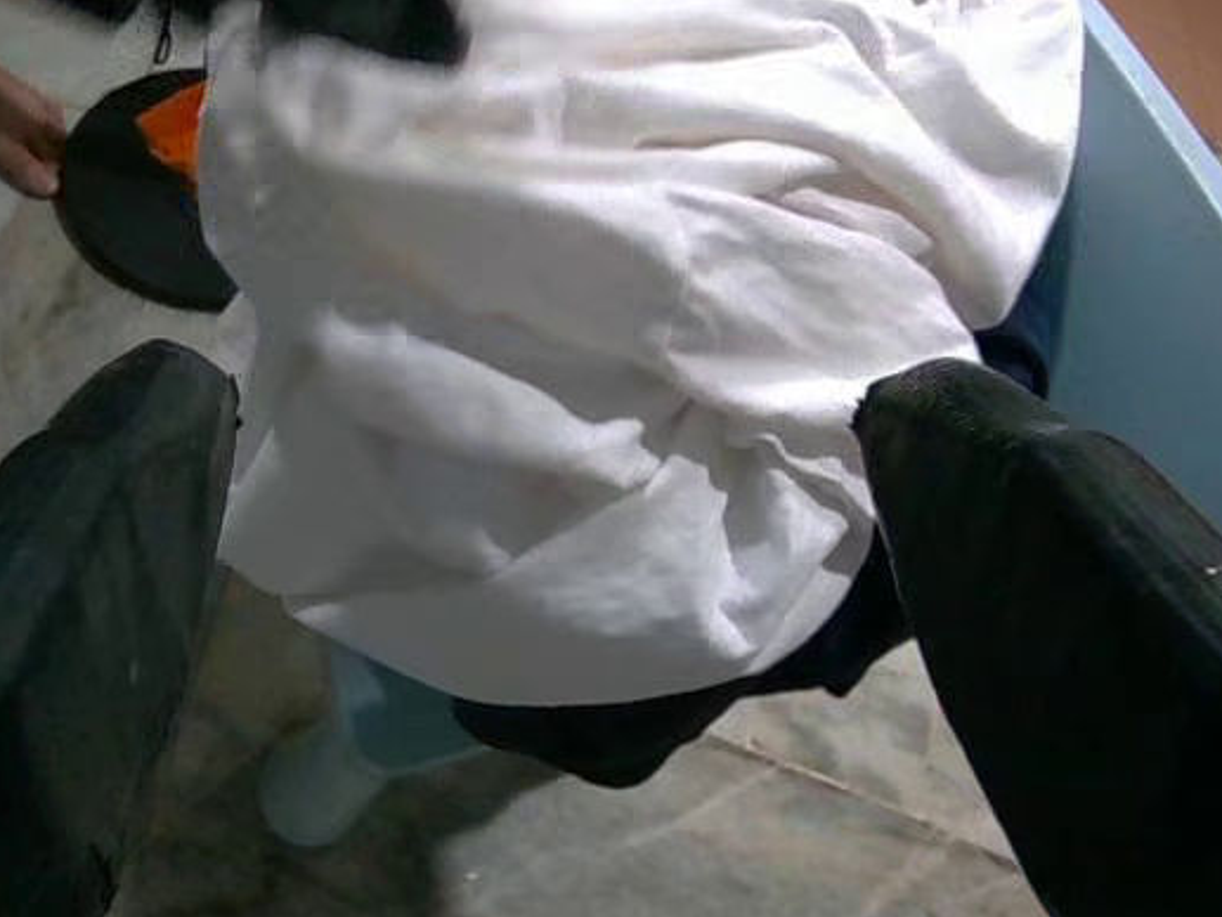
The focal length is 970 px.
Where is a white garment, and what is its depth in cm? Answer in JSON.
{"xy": [585, 284], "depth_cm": 23.1}
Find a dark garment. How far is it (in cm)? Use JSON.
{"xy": [615, 745], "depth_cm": 36.2}
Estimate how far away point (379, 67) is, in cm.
23.5
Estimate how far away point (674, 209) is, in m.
0.233
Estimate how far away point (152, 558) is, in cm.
7.5
